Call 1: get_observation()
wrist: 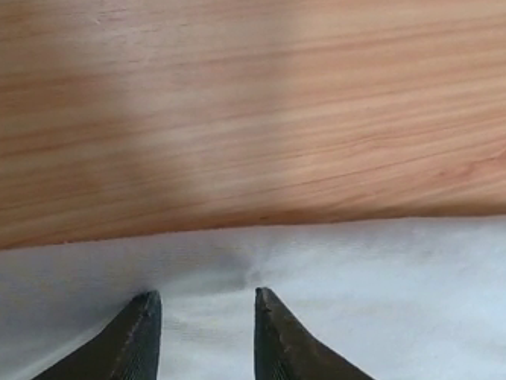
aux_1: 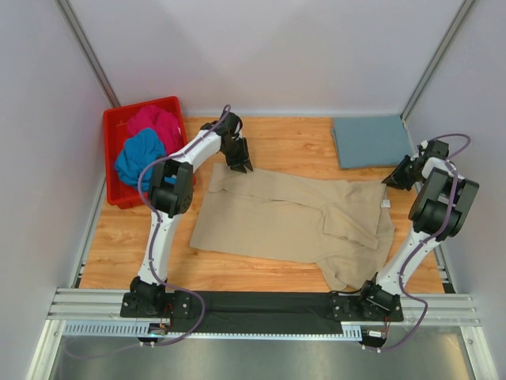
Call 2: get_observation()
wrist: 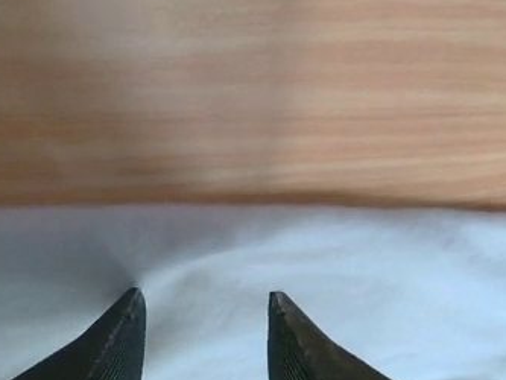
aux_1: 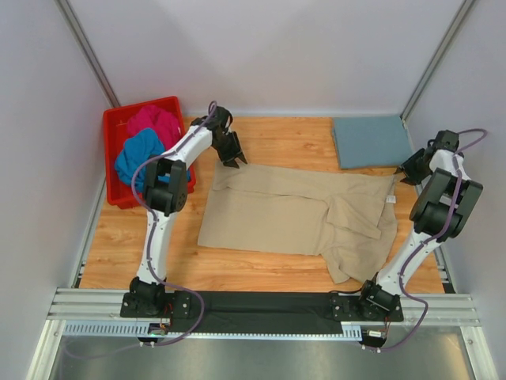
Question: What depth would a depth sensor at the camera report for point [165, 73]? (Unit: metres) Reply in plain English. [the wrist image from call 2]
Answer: In camera coordinates, point [165, 73] has a depth of 0.129 metres.

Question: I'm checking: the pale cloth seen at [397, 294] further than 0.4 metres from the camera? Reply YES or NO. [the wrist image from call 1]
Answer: NO

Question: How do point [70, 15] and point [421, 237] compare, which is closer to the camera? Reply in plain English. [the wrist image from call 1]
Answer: Of point [421, 237] and point [70, 15], the one nearer the lens is point [70, 15].

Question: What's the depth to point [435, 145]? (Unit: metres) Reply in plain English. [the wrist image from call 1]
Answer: The scene depth at point [435, 145] is 0.174 metres.

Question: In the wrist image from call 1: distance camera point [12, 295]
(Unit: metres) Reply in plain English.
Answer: Along the camera's viewing axis, point [12, 295] is 0.127 metres out.

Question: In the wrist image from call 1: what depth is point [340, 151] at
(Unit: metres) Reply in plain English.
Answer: The camera sees point [340, 151] at a depth of 0.156 metres.

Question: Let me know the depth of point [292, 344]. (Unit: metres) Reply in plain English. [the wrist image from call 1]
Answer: Point [292, 344] lies at roughly 0.106 metres from the camera.

